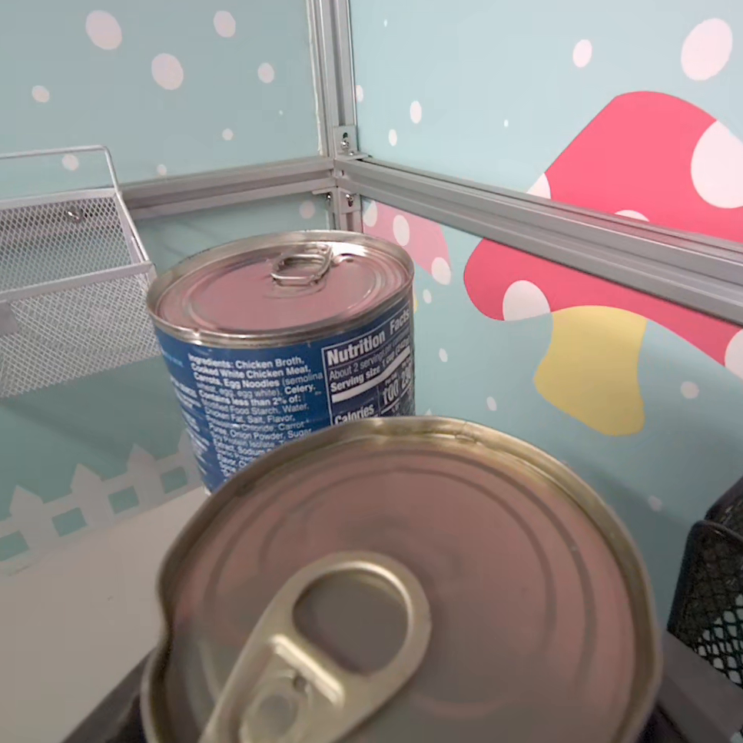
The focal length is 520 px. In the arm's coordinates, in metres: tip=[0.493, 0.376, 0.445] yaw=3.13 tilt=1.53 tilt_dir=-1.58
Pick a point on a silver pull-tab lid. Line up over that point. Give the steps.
Silver pull-tab lid: at (294, 701)
Going straight down, the gripper lands at: (391, 673)
Offset right in the picture ≈ -0.011 m
Offset up in the picture ≈ -0.021 m
Picture right, in the arm's axes = (cos(yaw), sin(yaw)) = (cos(3.13), sin(3.13)) = (-1.000, 0.012)
Picture up, in the arm's axes = (-sin(yaw), cos(yaw)) = (-0.012, -1.000)
Move = offset right × picture right + offset up × picture up = -0.011 × (-1.000, 0.012) + (-0.021) × (-0.012, -1.000) = (0.011, 0.021) m
Target = tip + move = (0.493, 0.376) + (0.011, 0.021) = (0.504, 0.397) m
Distance to move = √(0.011² + 0.021²) = 0.024 m
Already lined up (within 0.02 m)? 0.024 ≥ 0.02, so no
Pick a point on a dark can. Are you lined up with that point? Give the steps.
Dark can: at (402, 678)
Going straight down, the gripper lands at: (391, 673)
Offset right in the picture ≈ 0.001 m
Offset up in the picture ≈ -0.019 m
Picture right, in the arm's axes = (cos(yaw), sin(yaw)) = (cos(3.13), sin(3.13)) = (-1.000, 0.012)
Picture up, in the arm's axes = (-sin(yaw), cos(yaw)) = (-0.012, -1.000)
Move = offset right × picture right + offset up × picture up = 0.001 × (-1.000, 0.012) + (-0.019) × (-0.012, -1.000) = (-0.001, 0.019) m
Target = tip + move = (0.493, 0.376) + (-0.001, 0.019) = (0.492, 0.395) m
Distance to move = √((-0.001)² + 0.019²) = 0.019 m
Lined up (within 0.02 m)? 0.019 < 0.02, so yes
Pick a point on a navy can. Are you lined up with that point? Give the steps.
Navy can: at (283, 316)
Going straight down, the gripper lands at: (391, 673)
Offset right in the picture ≈ -0.030 m
Offset up in the picture ≈ 0.077 m
Picture right, in the arm's axes = (cos(yaw), sin(yaw)) = (cos(3.13), sin(3.13)) = (-1.000, 0.012)
Picture up, in the arm's axes = (-sin(yaw), cos(yaw)) = (-0.012, -1.000)
Move = offset right × picture right + offset up × picture up = -0.030 × (-1.000, 0.012) + 0.077 × (-0.012, -1.000) = (0.029, -0.077) m
Target = tip + move = (0.493, 0.376) + (0.029, -0.077) = (0.522, 0.299) m
Distance to move = √(0.029² + (-0.077)²) = 0.082 m
Lined up (within 0.02 m)? 0.082 ≥ 0.02, so no
